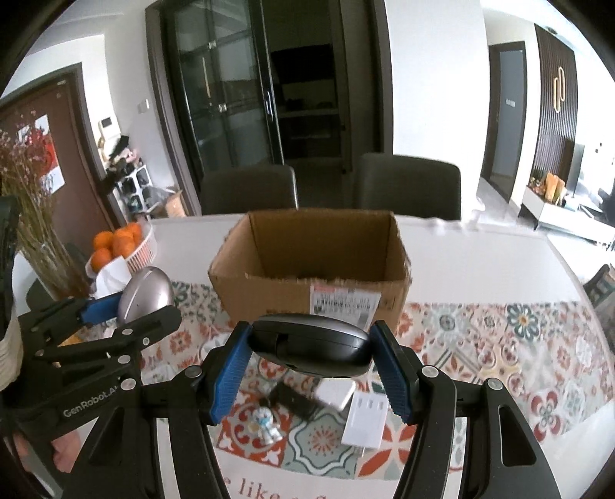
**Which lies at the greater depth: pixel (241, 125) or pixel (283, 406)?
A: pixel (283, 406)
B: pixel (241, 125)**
B

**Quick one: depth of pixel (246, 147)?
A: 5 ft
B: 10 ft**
A

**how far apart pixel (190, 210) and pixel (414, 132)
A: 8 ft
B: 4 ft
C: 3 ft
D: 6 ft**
D

